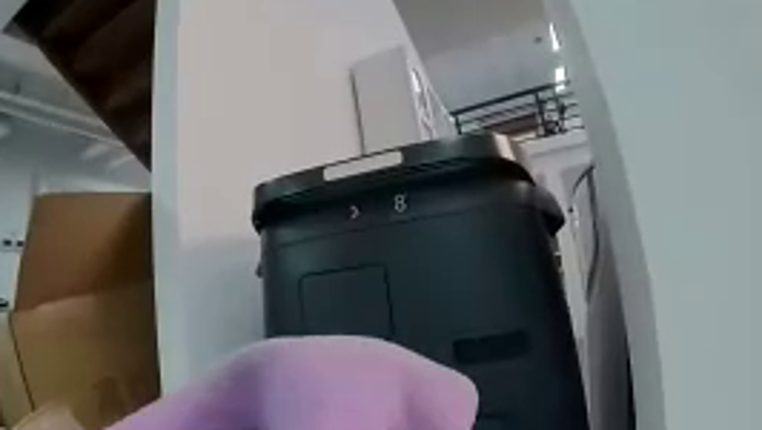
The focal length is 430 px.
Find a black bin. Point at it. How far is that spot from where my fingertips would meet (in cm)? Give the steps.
Where the fingertips would meet: at (295, 424), depth ≈ 10.7 cm
Black bin: at (419, 247), depth ≈ 66.2 cm
Forward = object depth − fingertip depth = 66.2 − 10.7 = 55.5 cm
Right of the fingertips ≈ 15.8 cm
Down from the fingertips ≈ -1.1 cm
Distance = √(forward² + right² + down²) = √(55.5² + 15.8² + (-1.1)²) = 57.7 cm
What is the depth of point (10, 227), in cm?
291.9
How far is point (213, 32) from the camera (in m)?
1.076
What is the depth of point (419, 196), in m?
0.676
